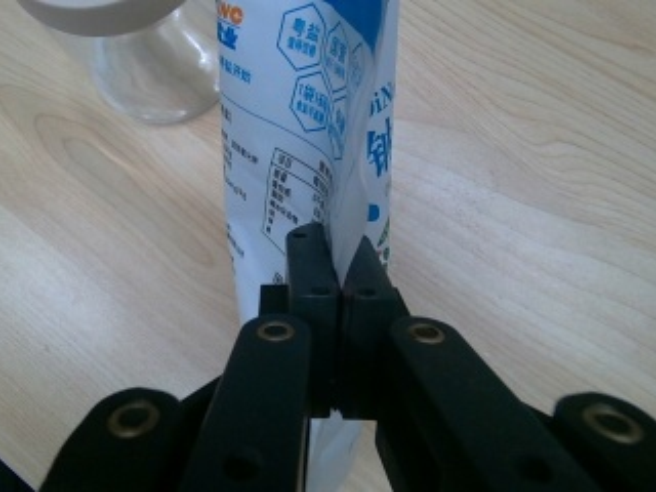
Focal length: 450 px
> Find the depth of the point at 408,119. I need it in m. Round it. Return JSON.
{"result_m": 0.24}
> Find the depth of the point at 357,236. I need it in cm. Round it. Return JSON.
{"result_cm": 10}
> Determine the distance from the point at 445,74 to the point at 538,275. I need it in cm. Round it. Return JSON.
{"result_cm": 11}
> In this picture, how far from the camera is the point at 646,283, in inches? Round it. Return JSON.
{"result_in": 9}
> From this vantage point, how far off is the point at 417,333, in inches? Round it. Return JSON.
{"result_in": 3}
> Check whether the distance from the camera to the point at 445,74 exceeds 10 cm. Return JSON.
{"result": true}
